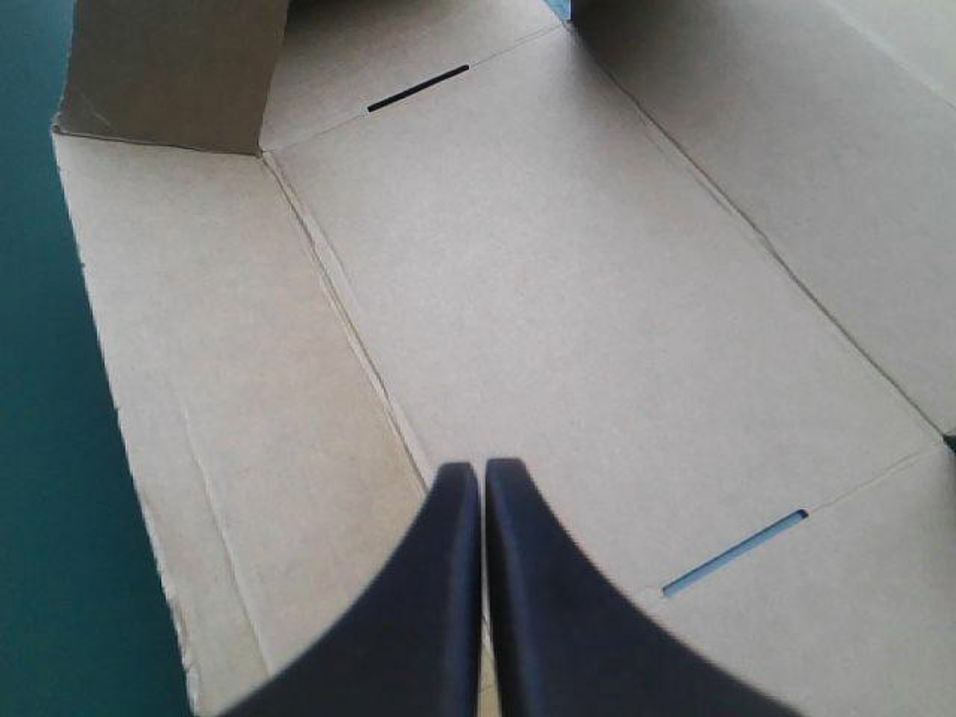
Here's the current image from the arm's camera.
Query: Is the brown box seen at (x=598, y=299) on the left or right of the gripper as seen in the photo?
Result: For the brown box seen at (x=598, y=299), it's right.
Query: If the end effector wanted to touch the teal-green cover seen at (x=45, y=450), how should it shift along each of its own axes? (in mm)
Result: It's 170 mm left, 82 mm down and 161 mm forward.
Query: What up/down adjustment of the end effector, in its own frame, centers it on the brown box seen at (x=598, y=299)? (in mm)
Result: For the arm to point straight at the brown box seen at (x=598, y=299), its up/down shift in the gripper frame is 35 mm down.
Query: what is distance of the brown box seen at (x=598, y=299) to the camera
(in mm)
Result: It's about 327 mm away.
